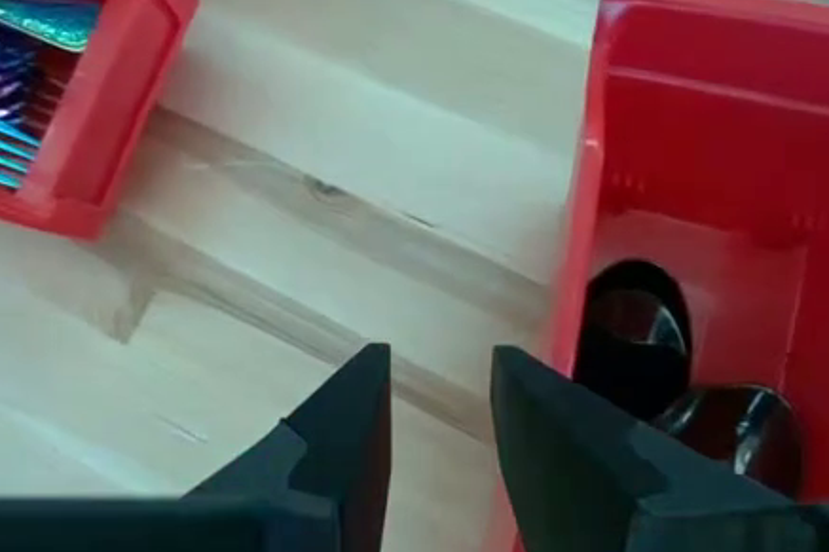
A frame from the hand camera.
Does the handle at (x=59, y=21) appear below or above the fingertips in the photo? above
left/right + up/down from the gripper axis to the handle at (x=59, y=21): left 14 cm, then up 6 cm
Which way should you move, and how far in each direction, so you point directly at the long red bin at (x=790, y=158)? right 9 cm, then up 3 cm
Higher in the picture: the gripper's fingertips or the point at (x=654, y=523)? the gripper's fingertips
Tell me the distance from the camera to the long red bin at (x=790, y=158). 15 cm
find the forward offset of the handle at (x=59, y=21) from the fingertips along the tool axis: 15 cm
